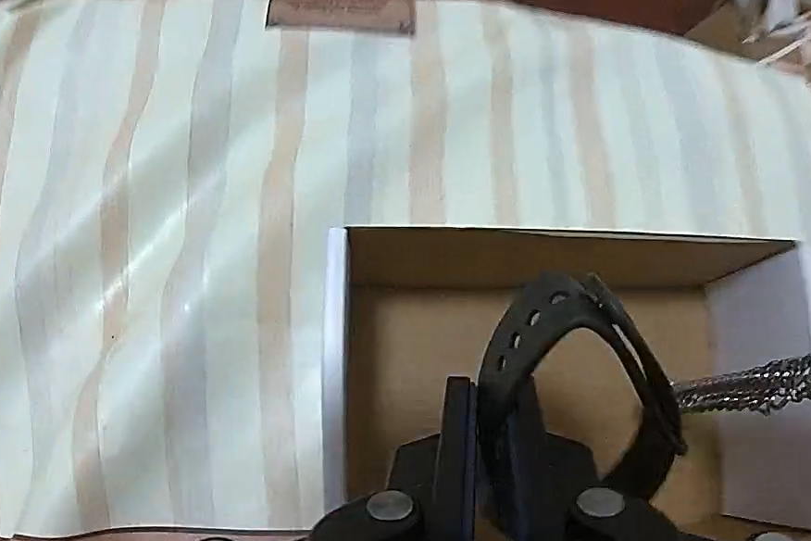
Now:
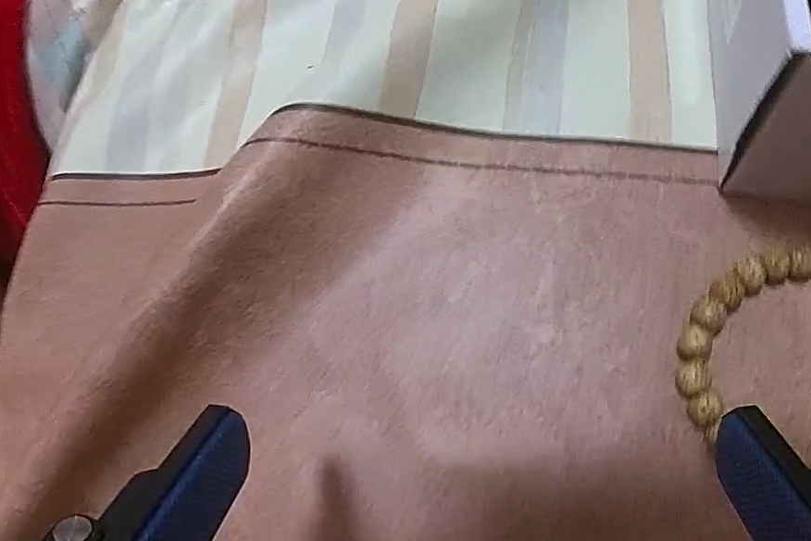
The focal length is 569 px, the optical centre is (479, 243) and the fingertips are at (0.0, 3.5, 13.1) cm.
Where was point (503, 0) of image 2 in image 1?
[149, 423]
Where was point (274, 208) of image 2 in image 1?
out of view
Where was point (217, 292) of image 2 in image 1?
out of view
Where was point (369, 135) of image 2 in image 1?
out of view
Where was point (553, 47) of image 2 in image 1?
[198, 459]
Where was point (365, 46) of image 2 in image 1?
[60, 457]
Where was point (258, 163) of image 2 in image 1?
out of view
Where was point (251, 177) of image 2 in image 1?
out of view
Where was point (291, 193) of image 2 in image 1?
out of view
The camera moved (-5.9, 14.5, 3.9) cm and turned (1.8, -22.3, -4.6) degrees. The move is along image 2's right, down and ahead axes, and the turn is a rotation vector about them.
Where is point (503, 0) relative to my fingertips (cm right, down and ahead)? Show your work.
Match in image 1: (149, 423)
Lens distortion: too large to triangulate
Depth ≈ 17.6 cm
Right of the camera ≈ 0.8 cm
Down from the camera ≈ -8.0 cm
Offset = (right, down, depth) - fingertips = (0.8, -8.0, 17.6) - (0.0, 3.5, 13.1) = (0.8, -11.5, 4.5) cm
Would the fingertips close on that exact spot? no
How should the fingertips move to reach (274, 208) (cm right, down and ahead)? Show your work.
Match in image 1: out of view, so can't triangulate
Depth ≈ 15.5 cm
Right of the camera ≈ -5.9 cm
Down from the camera ≈ -1.0 cm
Offset = (right, down, depth) - fingertips = (-5.9, -1.0, 15.5) - (0.0, 3.5, 13.1) = (-5.9, -4.5, 2.4) cm
Would the fingertips close on that exact spot? no
